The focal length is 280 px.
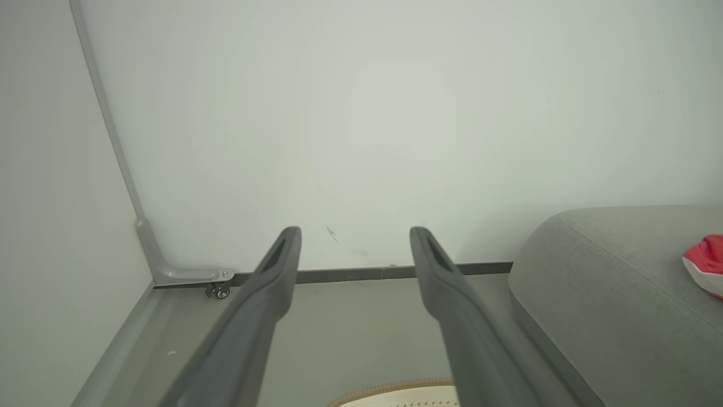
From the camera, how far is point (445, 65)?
63.4 centimetres

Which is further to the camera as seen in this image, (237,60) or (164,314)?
(164,314)

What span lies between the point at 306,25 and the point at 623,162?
0.97m

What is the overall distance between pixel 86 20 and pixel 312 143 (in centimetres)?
53.4

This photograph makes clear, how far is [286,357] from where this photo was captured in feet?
2.13

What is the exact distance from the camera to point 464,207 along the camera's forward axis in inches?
32.31

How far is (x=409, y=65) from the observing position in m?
0.63

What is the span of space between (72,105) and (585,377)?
1.14 m

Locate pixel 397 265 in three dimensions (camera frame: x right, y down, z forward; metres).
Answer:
(0.119, 0.161, 0.896)

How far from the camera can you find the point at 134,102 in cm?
60.1

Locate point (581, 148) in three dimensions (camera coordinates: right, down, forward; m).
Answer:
(0.635, -0.196, 0.763)

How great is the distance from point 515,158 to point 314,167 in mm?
559

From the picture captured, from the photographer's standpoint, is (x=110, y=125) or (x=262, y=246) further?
(x=262, y=246)

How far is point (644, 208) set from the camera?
60.0 cm

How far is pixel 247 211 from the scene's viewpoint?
750 millimetres

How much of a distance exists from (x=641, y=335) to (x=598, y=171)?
58.0 centimetres

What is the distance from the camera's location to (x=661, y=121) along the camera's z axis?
73.7 centimetres

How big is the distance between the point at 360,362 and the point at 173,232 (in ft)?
2.02

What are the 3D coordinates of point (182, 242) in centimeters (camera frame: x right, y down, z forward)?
(-50.9, 7.5, 76.7)

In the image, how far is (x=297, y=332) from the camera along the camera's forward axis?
713mm
